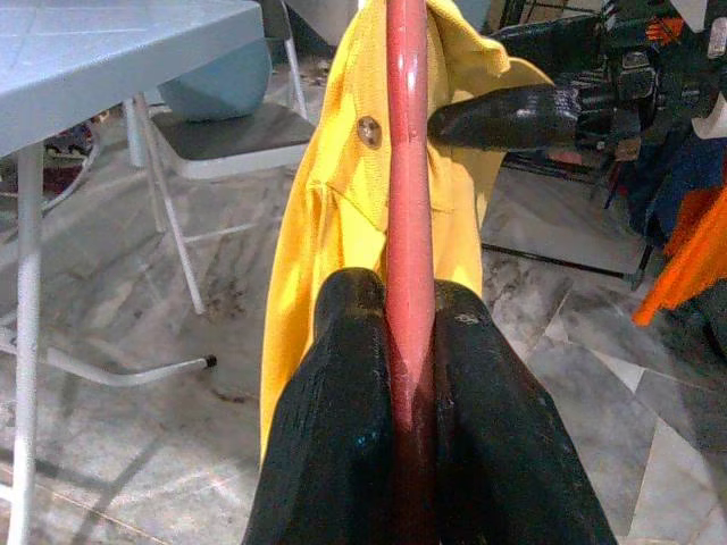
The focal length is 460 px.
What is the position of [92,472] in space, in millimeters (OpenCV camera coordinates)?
(-517, 380, 873)

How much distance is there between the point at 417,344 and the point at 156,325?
1.211m

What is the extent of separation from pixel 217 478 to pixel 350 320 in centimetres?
93.7

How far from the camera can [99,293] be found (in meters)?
1.229

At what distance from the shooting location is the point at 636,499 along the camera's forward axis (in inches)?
34.84

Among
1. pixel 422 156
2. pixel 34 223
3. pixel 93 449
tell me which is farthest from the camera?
pixel 93 449

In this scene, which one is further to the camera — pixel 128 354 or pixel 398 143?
pixel 128 354

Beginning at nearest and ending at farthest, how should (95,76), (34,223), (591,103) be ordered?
(591,103), (95,76), (34,223)

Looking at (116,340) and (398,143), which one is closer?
(398,143)

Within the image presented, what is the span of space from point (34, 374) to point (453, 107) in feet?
2.372

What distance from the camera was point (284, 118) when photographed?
3.782 feet

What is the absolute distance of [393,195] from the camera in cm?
9.1

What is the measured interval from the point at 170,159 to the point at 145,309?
0.425 m

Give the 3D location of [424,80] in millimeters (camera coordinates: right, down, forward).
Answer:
(12, -41, 98)

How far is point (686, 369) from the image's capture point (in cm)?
112.9

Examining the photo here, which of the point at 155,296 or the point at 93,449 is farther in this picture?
the point at 155,296

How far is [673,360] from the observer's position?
1149mm

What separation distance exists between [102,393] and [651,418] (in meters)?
1.205

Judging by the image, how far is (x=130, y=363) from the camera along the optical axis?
106.2cm

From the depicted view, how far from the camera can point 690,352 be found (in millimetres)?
1173

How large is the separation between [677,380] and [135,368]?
127.6 centimetres

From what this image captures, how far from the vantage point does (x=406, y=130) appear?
0.094m

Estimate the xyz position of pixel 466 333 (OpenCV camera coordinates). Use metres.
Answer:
(0.015, 0.009, 0.071)
